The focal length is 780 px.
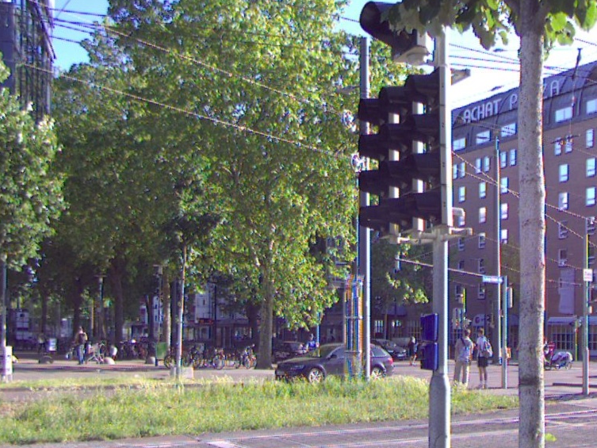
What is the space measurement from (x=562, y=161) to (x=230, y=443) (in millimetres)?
73460

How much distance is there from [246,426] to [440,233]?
823 centimetres

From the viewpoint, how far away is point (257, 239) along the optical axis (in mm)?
39326

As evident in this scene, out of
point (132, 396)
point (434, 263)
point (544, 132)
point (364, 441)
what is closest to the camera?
point (544, 132)

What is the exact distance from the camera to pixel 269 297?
3825cm

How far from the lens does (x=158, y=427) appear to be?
12691 millimetres

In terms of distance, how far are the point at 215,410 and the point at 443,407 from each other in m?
9.94

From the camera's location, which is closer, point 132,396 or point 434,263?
point 434,263

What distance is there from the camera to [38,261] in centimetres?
6255

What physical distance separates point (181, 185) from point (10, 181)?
12719 mm

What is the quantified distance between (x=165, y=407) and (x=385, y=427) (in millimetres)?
4541

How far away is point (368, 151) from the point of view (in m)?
6.19

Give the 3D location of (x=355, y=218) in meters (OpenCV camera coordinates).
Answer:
(0.46, -0.04, 6.15)

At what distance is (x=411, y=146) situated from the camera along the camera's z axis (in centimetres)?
571

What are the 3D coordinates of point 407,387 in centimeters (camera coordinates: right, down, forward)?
(293, 417, 2037)

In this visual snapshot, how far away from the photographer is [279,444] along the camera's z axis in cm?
1109

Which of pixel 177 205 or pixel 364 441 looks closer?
pixel 364 441

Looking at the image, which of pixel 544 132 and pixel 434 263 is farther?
pixel 434 263

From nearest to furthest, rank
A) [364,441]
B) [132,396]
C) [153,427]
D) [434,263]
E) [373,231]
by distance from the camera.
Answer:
[434,263], [373,231], [364,441], [153,427], [132,396]

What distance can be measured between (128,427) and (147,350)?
117 feet

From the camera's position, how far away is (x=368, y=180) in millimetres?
6003

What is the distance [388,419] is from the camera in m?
14.3

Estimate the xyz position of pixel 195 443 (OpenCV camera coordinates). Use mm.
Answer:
(-1489, 3066, 11174)
